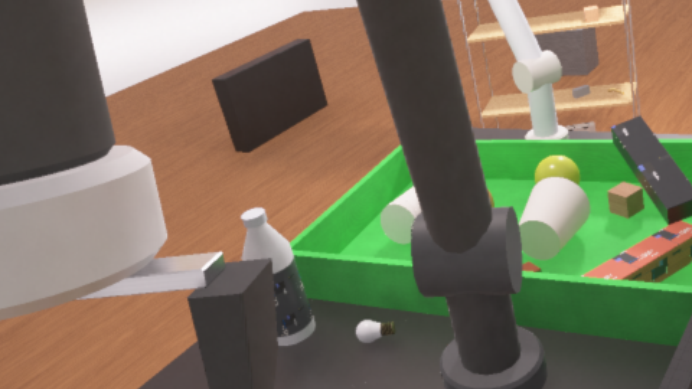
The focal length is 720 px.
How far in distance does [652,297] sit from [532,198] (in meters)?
0.273

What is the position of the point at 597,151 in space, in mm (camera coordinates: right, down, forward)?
(412, -69, 1143)

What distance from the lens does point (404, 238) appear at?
1.121 meters

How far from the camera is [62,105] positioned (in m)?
0.208

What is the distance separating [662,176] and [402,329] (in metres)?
0.405

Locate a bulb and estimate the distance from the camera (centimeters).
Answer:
(374, 330), 93.3 centimeters

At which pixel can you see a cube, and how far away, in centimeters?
(626, 199), 102.8 centimeters

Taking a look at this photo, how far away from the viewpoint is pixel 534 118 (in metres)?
1.305

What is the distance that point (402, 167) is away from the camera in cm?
133.2

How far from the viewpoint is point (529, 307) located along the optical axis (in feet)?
2.857

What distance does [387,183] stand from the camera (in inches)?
50.77

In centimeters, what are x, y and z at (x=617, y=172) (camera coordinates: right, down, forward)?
(44.5, -3.6, 114.0)

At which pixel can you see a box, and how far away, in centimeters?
[656, 170], 94.7 centimeters

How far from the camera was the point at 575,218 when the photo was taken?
983mm

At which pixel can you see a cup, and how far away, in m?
(552,216), 0.959 m

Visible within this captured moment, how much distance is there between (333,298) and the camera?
1.058 meters
